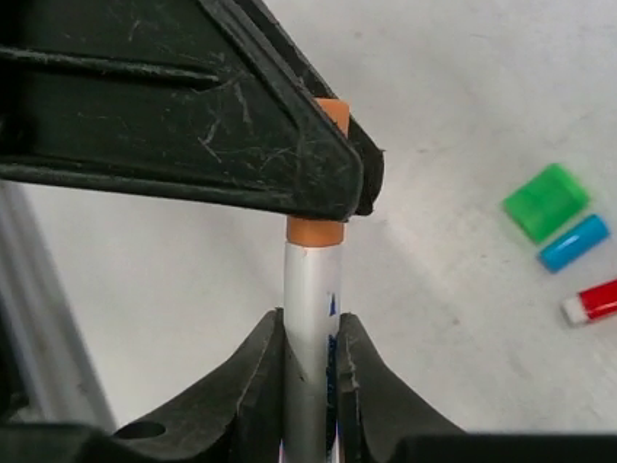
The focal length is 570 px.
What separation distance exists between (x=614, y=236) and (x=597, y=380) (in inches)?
2.57

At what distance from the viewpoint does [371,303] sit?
0.29 meters

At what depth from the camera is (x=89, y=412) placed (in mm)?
363

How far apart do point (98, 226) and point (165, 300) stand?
0.294ft

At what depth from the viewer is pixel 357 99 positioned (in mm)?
339

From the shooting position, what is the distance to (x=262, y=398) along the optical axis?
0.09 meters

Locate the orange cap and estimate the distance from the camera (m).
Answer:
[317, 232], 0.125 m

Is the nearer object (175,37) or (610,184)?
(175,37)

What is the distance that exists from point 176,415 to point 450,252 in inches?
8.71

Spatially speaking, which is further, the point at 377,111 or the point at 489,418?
the point at 377,111

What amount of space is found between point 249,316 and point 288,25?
193 millimetres

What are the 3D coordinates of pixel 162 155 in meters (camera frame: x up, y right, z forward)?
(0.015, -0.029, 0.116)

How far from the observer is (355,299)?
299 mm

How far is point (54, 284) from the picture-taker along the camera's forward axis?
1.353 ft

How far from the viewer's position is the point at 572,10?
0.29 meters

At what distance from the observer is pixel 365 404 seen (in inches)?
3.41

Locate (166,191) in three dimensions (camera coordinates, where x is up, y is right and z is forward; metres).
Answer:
(0.008, -0.028, 0.115)

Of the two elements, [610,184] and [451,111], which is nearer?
[610,184]

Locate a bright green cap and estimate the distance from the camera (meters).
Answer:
(546,201), 0.258 meters
